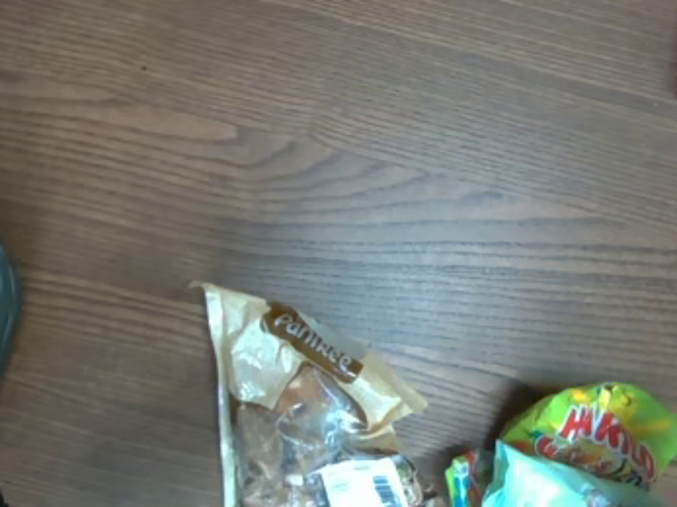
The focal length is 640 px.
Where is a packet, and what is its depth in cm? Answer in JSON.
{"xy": [330, 502], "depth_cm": 39.2}
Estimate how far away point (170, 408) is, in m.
0.420
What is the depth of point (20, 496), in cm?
41.0
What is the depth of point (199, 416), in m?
0.421
